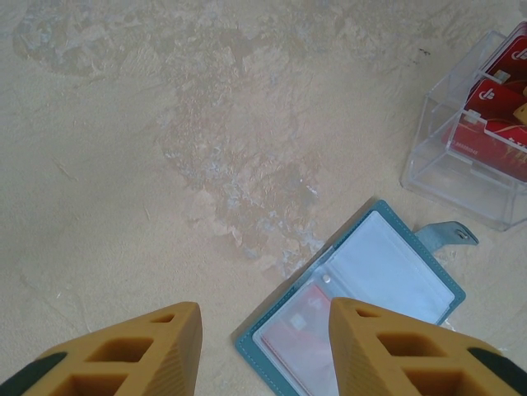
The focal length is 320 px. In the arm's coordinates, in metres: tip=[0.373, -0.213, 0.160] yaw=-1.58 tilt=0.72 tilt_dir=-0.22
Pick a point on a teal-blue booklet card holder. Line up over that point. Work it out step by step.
Teal-blue booklet card holder: pixel (377, 264)
Where the gripper would land: (227, 291)
Gap right in the image ≈ 0.115 m
Gap up in the image ≈ 0.019 m
Image right, in the arm's axes = (cos(yaw), sin(yaw)) = (cos(-1.58), sin(-1.58)) = (-0.009, -1.000)
Image up, in the arm's axes = (-sin(yaw), cos(yaw)) = (1.000, -0.009)
Move = gap right * image right + gap up * image up = 0.115 * (-0.009, -1.000) + 0.019 * (1.000, -0.009) = (0.018, -0.115) m
New position = tip + move = (0.373, -0.213) + (0.018, -0.115) = (0.391, -0.328) m
Distance to move = sqrt(0.018^2 + (-0.115)^2) = 0.116 m
Already lined up (within 0.02 m)? 0.116 >= 0.02, so no
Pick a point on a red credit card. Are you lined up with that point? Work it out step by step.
Red credit card: pixel (297, 334)
Where the gripper would land: (227, 291)
Gap right in the image ≈ 0.050 m
Gap up in the image ≈ -0.030 m
Image right, in the arm's axes = (cos(yaw), sin(yaw)) = (cos(-1.58), sin(-1.58)) = (-0.009, -1.000)
Image up, in the arm's axes = (-sin(yaw), cos(yaw)) = (1.000, -0.009)
Move = gap right * image right + gap up * image up = 0.050 * (-0.009, -1.000) + (-0.030) * (1.000, -0.009) = (-0.030, -0.050) m
New position = tip + move = (0.373, -0.213) + (-0.030, -0.050) = (0.343, -0.263) m
Distance to move = sqrt((-0.030)^2 + (-0.050)^2) = 0.058 m
Lined up (within 0.02 m)? 0.058 >= 0.02, so no
